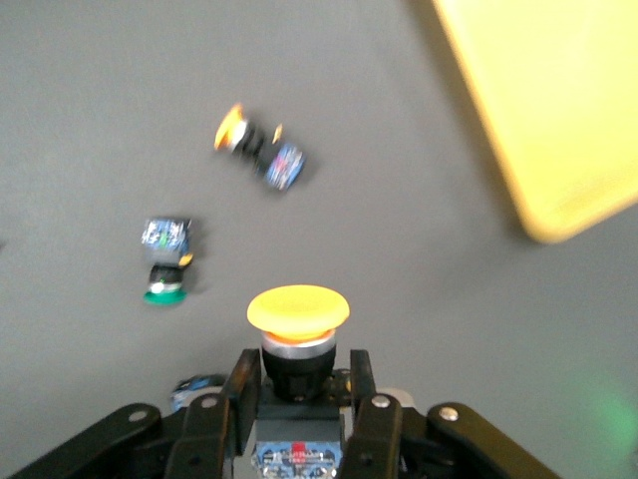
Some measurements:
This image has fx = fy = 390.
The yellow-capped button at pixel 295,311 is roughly 0.037 meters across.
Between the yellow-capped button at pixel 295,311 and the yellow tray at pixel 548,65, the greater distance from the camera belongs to the yellow tray.
